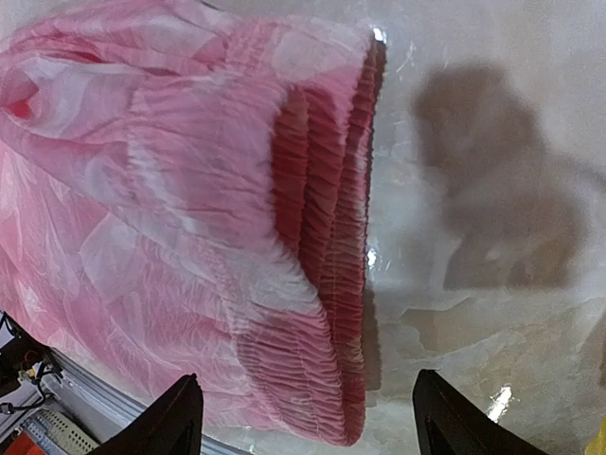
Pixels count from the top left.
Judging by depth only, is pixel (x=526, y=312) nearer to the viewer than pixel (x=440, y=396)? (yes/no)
no
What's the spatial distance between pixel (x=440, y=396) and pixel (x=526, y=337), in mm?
70
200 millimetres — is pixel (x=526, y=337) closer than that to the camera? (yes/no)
yes
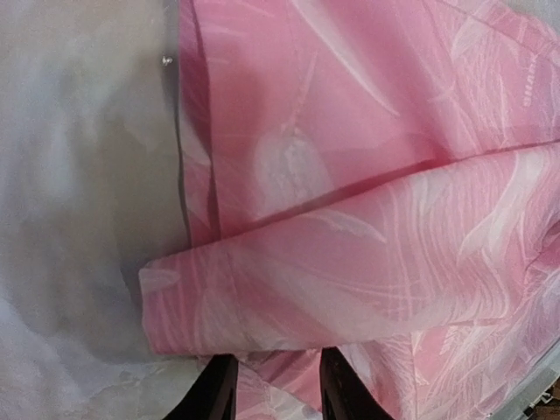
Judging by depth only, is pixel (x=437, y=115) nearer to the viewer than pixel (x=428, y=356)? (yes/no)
yes
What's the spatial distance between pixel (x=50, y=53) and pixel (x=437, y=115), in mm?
112
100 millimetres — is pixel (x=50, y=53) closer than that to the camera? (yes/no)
yes
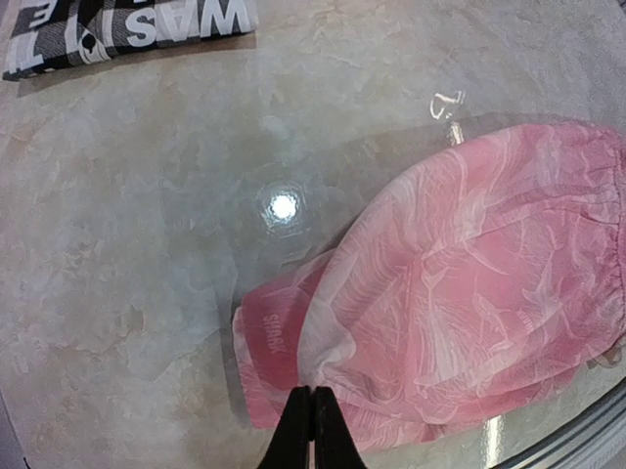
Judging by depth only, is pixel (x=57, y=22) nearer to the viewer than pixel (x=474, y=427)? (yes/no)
yes
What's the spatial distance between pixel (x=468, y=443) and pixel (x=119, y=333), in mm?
329
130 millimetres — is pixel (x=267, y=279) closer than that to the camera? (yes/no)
no
